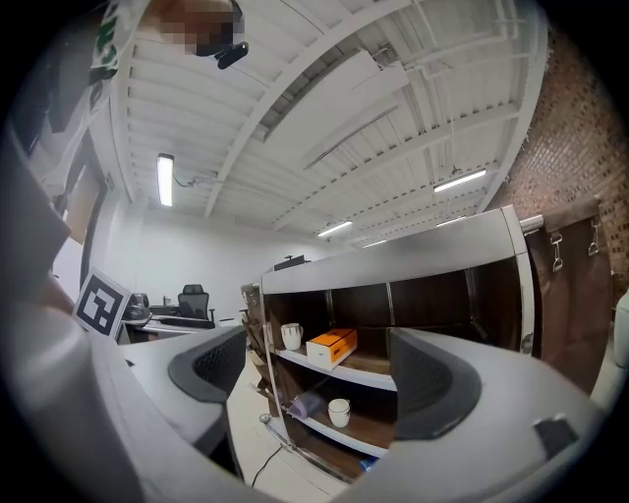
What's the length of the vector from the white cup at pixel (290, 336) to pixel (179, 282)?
Around 3.24 meters.
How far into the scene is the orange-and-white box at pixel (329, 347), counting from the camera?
It's roughly 0.36 meters from the lens.
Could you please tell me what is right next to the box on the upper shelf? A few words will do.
A white mug
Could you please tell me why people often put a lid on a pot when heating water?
A lid traps heat and steam, so the water boils sooner.
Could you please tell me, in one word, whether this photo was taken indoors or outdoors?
Indoors
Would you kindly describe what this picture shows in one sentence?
A wide-angle view past two dark gripper fingers shows a shelving unit holding mugs and an orange-and-white box, in a room with a white ceiling, a brick wall and an office chair in the background.
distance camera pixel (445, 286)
The camera is 0.48 meters from pixel (445, 286).
